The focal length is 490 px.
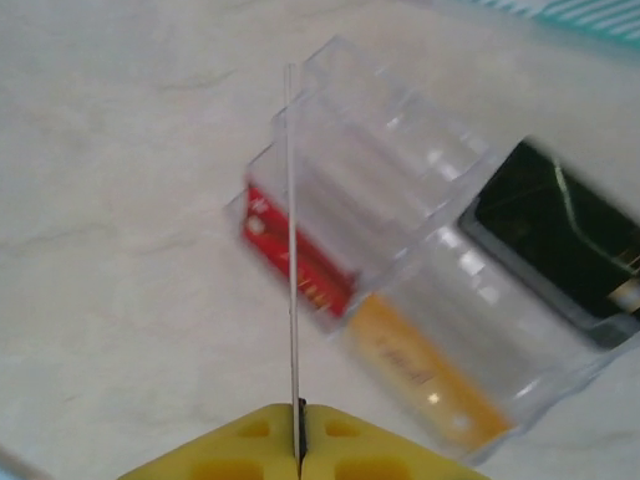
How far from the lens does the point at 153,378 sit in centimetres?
28.9

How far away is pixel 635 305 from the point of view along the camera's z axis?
0.202 meters

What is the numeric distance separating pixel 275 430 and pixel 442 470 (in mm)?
27

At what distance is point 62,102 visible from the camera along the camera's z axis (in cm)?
37.1

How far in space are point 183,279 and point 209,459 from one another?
0.837 feet

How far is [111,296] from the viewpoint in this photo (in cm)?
31.0

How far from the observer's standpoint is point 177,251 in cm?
32.0

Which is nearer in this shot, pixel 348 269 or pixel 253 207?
pixel 348 269

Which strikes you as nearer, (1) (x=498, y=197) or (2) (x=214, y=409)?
(1) (x=498, y=197)

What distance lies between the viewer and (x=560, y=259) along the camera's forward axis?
0.215 metres

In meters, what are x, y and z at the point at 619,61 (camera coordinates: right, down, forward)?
(0.218, -0.130, 0.369)

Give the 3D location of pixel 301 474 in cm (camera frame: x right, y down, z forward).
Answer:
(-0.2, 3.1, 6.4)

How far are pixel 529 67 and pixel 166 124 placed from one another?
270mm

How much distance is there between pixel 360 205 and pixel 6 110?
0.301 metres

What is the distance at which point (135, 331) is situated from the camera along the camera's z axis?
30.1 centimetres

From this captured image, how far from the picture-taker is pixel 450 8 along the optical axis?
0.395 m

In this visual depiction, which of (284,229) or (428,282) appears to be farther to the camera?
(284,229)

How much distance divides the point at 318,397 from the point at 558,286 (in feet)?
0.467

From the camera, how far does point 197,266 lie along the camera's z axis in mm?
315

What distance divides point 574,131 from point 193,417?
0.311m

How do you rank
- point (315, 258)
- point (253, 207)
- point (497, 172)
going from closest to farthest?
point (497, 172), point (315, 258), point (253, 207)

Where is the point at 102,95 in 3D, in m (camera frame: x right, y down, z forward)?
(-0.169, -0.113, 0.372)

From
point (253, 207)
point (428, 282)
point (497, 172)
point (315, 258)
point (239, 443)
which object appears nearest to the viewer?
point (239, 443)
